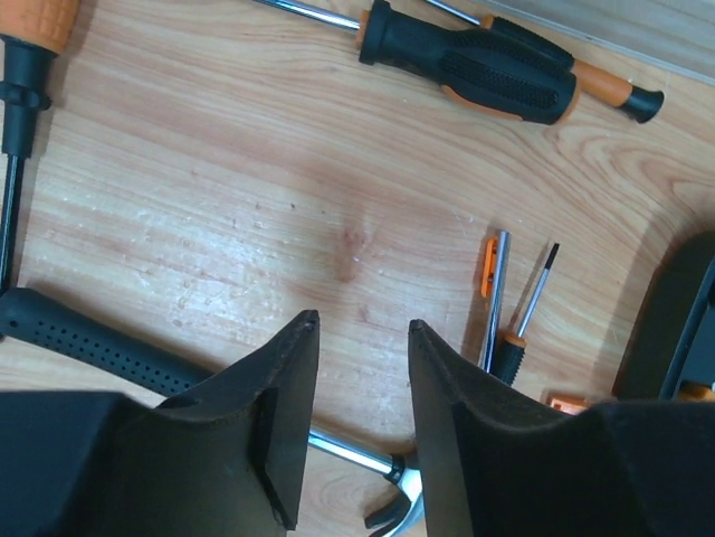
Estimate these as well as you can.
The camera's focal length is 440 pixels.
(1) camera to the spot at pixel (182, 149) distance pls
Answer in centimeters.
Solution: about 18.7 centimeters
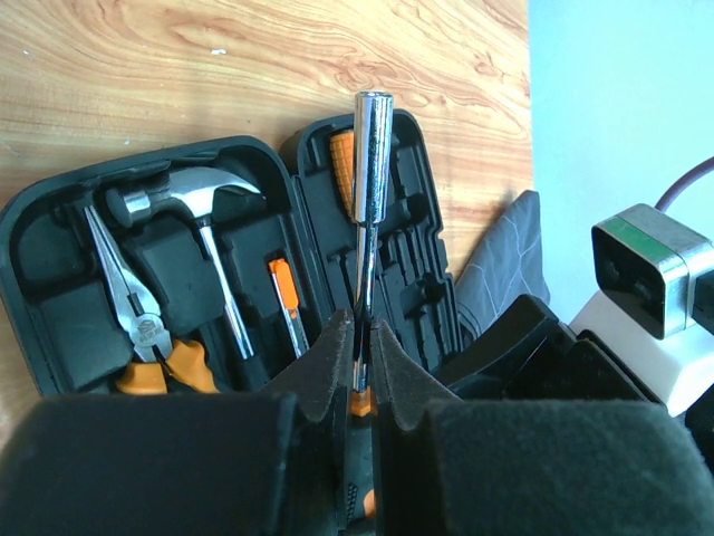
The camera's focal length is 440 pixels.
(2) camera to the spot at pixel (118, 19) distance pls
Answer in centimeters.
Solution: about 20.8 centimeters
